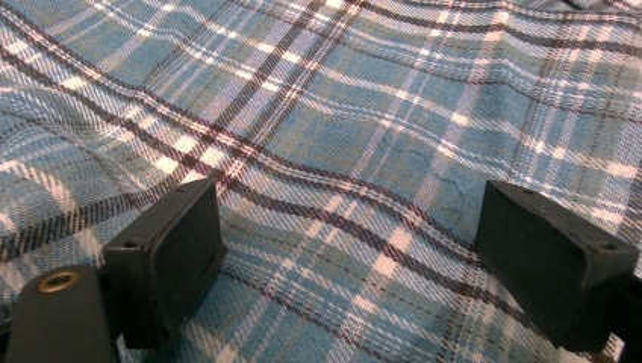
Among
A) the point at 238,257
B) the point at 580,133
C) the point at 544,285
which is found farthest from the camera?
the point at 580,133

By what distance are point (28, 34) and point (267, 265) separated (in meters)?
0.185

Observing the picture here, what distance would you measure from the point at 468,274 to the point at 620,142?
10.2cm

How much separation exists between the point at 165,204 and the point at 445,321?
81 mm

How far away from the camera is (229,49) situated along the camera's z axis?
0.559ft

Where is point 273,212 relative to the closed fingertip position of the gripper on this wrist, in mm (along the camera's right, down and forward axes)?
(-29, 5, 18)

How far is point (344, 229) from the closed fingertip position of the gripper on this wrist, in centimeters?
1.7

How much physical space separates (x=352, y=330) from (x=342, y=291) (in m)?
0.024

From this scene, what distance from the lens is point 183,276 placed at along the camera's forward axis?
76 millimetres

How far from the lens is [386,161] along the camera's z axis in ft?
0.456

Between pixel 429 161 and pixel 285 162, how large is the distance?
0.200 ft

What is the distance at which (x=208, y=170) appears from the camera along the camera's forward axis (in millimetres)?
137

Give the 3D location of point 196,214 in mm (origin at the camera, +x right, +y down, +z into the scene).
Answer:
(-31, 8, 82)

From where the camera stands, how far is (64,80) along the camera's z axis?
164 millimetres

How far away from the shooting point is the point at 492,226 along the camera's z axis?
0.092 meters

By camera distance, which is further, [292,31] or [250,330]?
[292,31]

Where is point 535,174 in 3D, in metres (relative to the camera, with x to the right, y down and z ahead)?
(0.089, -0.003, 0.136)

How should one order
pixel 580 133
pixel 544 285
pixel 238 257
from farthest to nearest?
pixel 580 133, pixel 238 257, pixel 544 285

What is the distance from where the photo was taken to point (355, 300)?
0.374ft

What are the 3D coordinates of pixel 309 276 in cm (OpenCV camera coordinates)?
(-0.4, 3.3, 11.4)

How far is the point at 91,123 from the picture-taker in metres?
0.151

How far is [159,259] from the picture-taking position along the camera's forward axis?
6.7cm

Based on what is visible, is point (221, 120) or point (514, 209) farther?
point (221, 120)

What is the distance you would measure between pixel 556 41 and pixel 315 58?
0.125m

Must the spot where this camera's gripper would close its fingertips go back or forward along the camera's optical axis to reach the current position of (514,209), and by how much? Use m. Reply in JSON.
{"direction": "back", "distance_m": 0.030}

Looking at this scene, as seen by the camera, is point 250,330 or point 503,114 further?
point 503,114

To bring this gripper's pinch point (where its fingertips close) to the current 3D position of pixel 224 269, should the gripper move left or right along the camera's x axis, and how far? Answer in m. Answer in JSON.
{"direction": "left", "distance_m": 0.039}
